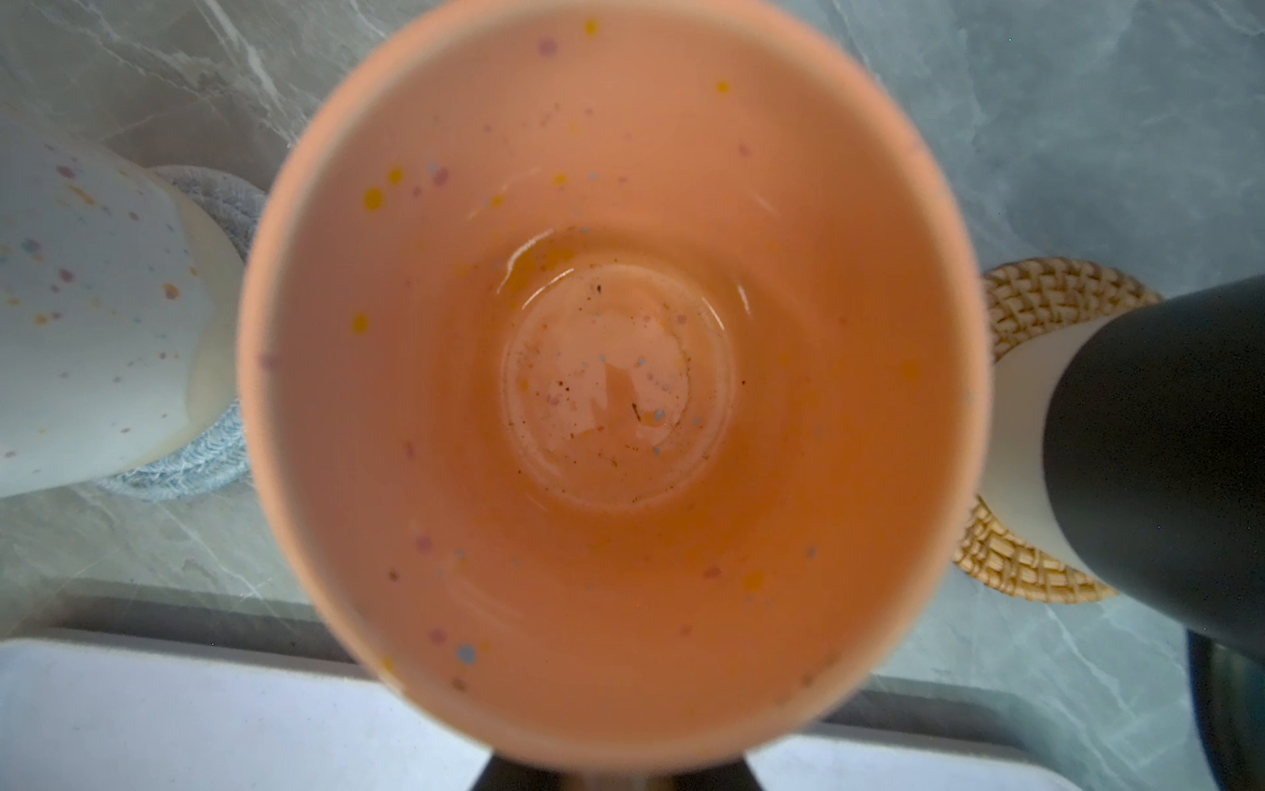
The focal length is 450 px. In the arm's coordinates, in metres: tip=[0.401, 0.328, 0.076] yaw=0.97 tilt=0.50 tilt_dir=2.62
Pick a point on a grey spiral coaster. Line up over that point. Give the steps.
Grey spiral coaster: pixel (213, 459)
Going straight down, the gripper lands at: (620, 543)
Offset right in the picture ≈ -0.138 m
Offset up in the picture ≈ 0.028 m
Picture right, in the arm's axes = (cos(yaw), sin(yaw)) = (cos(0.97), sin(0.97)) = (0.565, 0.825)
Picture up, in the arm's axes = (-sin(yaw), cos(yaw)) = (-0.825, 0.565)
Move = offset right * picture right + offset up * picture up = -0.138 * (0.565, 0.825) + 0.028 * (-0.825, 0.565) = (-0.101, -0.098) m
Target = tip + move = (0.401, 0.328) + (-0.101, -0.098) = (0.300, 0.230) m
Distance to move = sqrt((-0.101)^2 + (-0.098)^2) = 0.141 m
Already lined up (within 0.02 m)? 0.141 >= 0.02, so no
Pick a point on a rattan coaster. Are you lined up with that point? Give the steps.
Rattan coaster: pixel (1043, 294)
Going straight down, the gripper lands at: (620, 543)
Offset right in the picture ≈ 0.143 m
Offset up in the picture ≈ 0.078 m
Picture right, in the arm's axes = (cos(yaw), sin(yaw)) = (cos(0.97), sin(0.97)) = (0.565, 0.825)
Picture up, in the arm's axes = (-sin(yaw), cos(yaw)) = (-0.825, 0.565)
Move = offset right * picture right + offset up * picture up = 0.143 * (0.565, 0.825) + 0.078 * (-0.825, 0.565) = (0.016, 0.162) m
Target = tip + move = (0.401, 0.328) + (0.016, 0.162) = (0.417, 0.490) m
Distance to move = sqrt(0.016^2 + 0.162^2) = 0.163 m
Lined up (within 0.02 m)? 0.163 >= 0.02, so no
